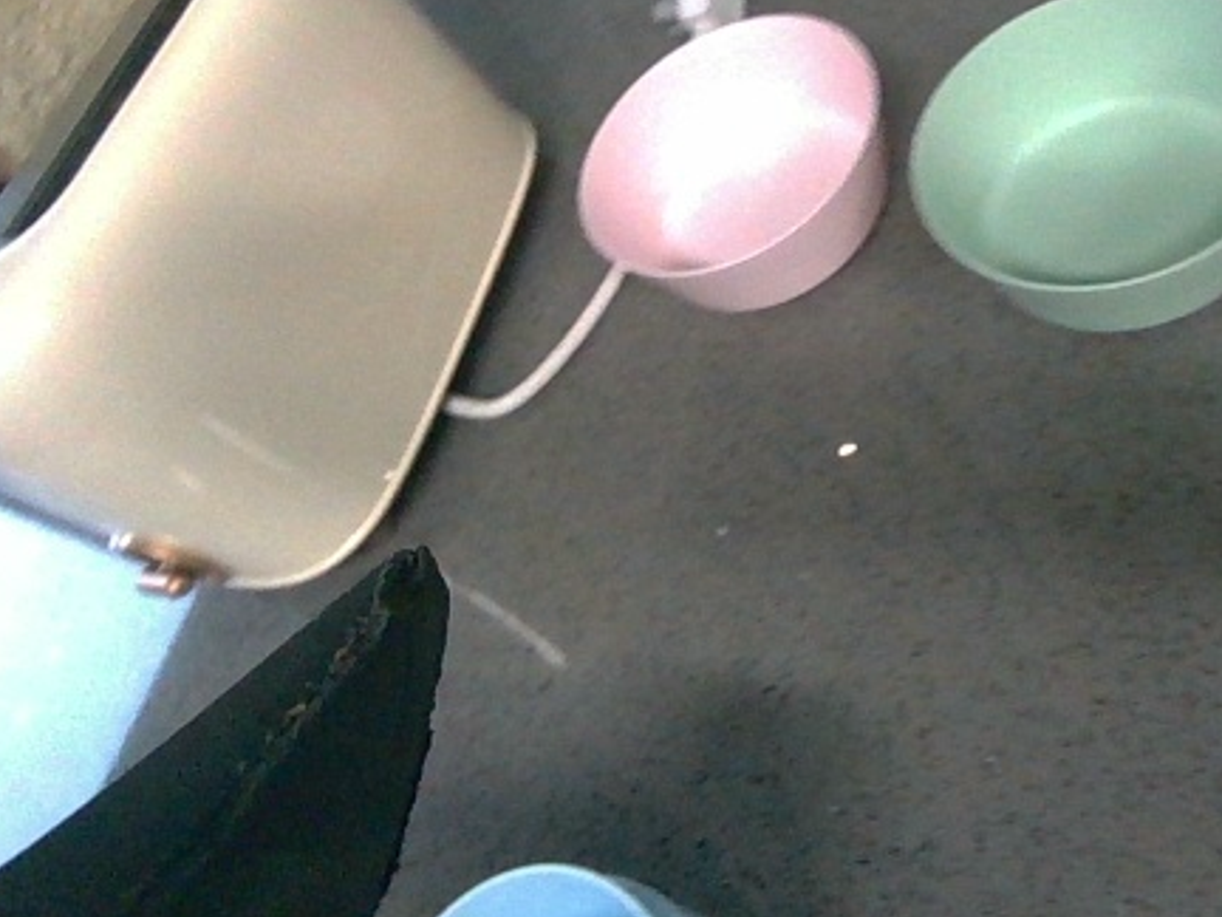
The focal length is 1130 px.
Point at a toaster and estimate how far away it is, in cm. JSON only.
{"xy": [182, 335], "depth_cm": 35.1}
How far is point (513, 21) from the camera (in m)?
0.581
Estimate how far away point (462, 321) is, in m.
0.444
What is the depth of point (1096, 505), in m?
0.324
